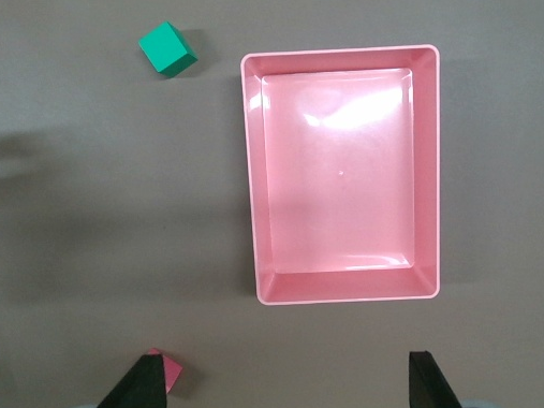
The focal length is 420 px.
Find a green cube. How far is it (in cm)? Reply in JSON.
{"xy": [167, 49], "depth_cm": 55.2}
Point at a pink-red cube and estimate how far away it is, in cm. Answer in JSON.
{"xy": [174, 372], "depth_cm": 66.6}
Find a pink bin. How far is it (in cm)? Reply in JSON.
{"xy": [255, 185], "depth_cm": 55.3}
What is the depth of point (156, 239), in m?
0.646
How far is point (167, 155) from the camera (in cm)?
62.4
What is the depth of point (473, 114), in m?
0.607
